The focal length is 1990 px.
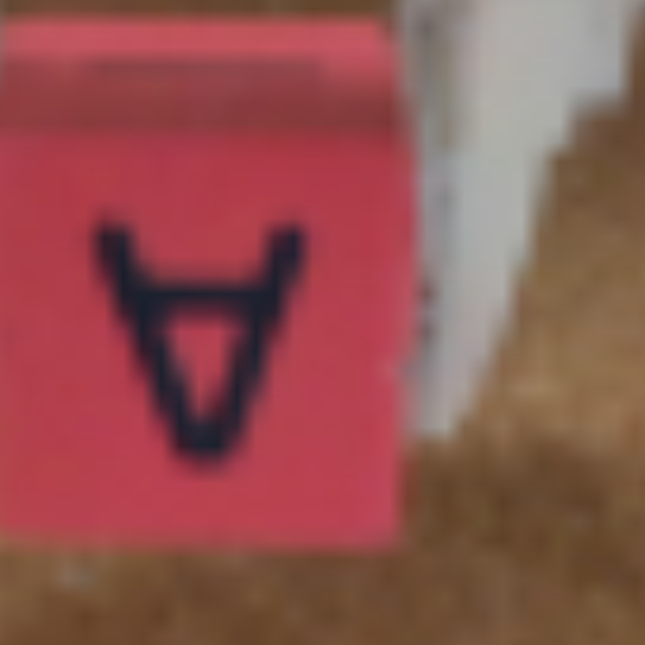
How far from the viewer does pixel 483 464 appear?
0.746 feet

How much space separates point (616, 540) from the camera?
0.215 metres

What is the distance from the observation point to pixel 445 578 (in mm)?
208

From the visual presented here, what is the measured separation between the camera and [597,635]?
201 millimetres

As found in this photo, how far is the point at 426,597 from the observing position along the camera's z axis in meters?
0.206

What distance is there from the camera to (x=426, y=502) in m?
0.221

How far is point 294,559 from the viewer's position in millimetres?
212

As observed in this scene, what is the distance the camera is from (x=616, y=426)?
0.235 m
